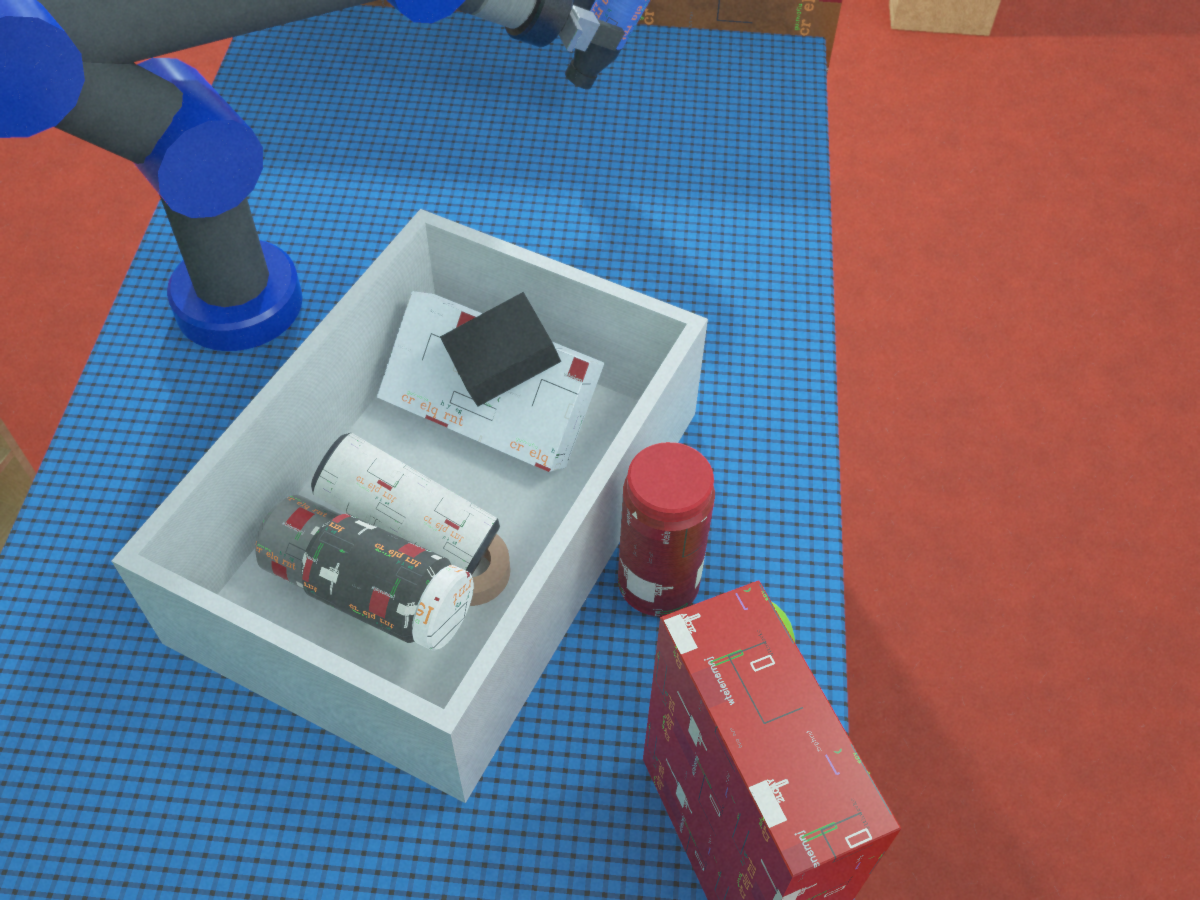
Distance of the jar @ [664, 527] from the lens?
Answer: Approximately 79.6 centimetres
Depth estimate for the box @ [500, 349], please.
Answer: Approximately 91.0 centimetres
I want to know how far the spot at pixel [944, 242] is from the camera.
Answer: Approximately 226.8 centimetres
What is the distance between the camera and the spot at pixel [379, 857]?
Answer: Approximately 79.1 centimetres
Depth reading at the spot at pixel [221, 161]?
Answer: Approximately 90.2 centimetres
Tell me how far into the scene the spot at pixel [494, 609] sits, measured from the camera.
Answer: Approximately 89.8 centimetres
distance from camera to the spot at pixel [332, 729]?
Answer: Approximately 83.4 centimetres
